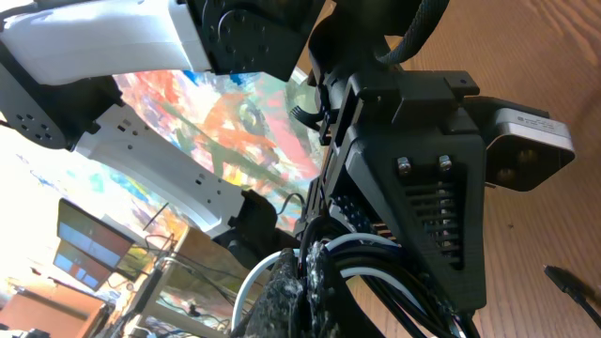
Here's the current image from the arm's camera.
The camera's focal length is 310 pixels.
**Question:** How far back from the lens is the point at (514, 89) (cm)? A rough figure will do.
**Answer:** approx. 36 cm

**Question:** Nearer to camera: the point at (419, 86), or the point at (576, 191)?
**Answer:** the point at (419, 86)

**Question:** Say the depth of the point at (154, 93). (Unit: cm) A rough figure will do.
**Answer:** approx. 106 cm

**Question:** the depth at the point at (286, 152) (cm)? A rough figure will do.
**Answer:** approx. 112 cm

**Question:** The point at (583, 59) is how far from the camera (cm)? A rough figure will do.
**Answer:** approx. 31 cm

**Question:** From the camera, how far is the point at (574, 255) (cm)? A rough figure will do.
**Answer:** approx. 22 cm

